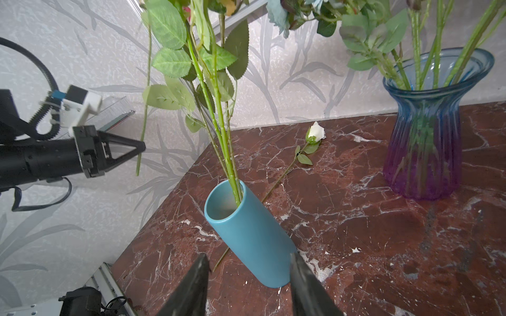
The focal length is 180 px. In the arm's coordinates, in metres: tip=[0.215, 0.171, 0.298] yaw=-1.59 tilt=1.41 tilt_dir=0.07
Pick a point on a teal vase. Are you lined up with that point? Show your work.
Teal vase: at (246, 232)
Going straight down, the gripper lands: below the picture
Gap right in the picture ≈ -0.057 m
Gap up in the picture ≈ 0.094 m
Picture right, in the arm's axes = (cos(yaw), sin(yaw)) = (cos(-1.59), sin(-1.59)) = (-0.019, -1.000)
Picture up, in the arm's axes = (-sin(yaw), cos(yaw)) = (1.000, -0.019)
Move = gap right × picture right + gap up × picture up = -0.057 × (-0.019, -1.000) + 0.094 × (1.000, -0.019) = (0.095, 0.055) m
Goal = tip + move = (0.215, 0.171) + (0.095, 0.055) = (0.310, 0.226) m
Distance to move = √(0.095² + 0.055²) = 0.110 m
Lined up (within 0.02 m)? 0.110 ≥ 0.02, so no
